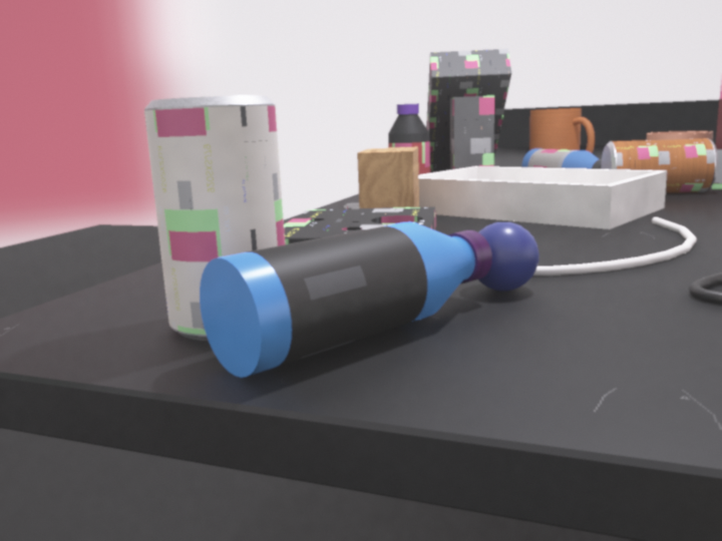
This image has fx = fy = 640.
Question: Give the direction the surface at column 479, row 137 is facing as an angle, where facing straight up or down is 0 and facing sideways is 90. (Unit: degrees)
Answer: 90

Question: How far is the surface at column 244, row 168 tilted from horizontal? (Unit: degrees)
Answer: 90

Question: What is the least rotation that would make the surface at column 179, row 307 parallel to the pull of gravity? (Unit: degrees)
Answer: 0

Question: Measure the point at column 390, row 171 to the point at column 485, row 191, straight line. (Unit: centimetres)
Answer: 10.7

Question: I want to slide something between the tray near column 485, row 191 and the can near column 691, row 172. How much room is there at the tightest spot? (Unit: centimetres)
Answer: 6.1

